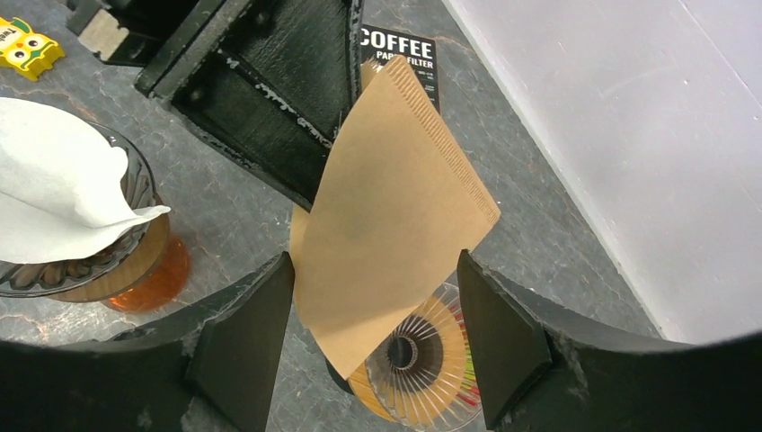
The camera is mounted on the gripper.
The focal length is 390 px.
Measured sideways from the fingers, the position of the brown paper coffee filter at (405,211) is 1.2 centimeters right.
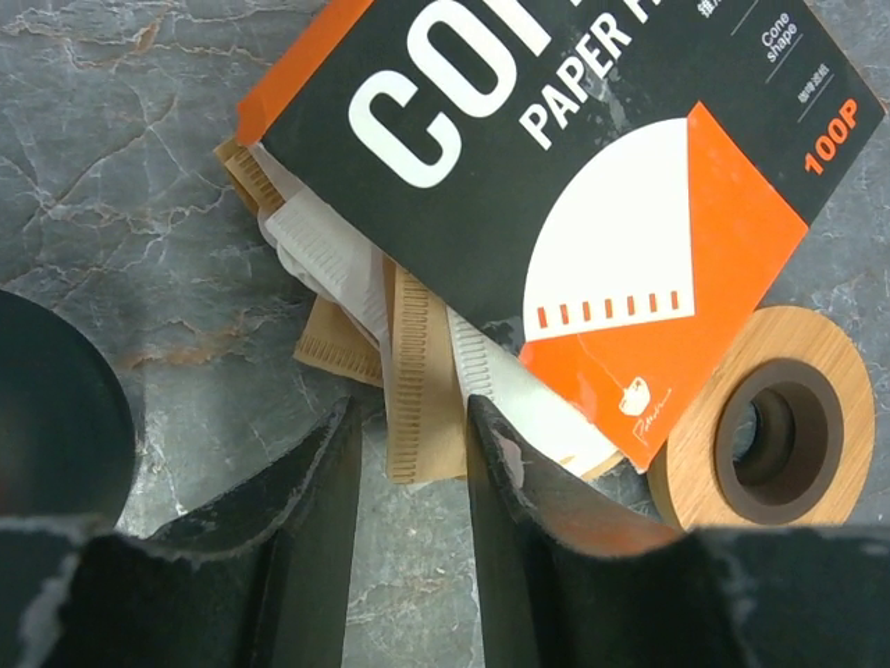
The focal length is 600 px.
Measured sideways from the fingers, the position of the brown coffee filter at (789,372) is 13.5 centimeters right.
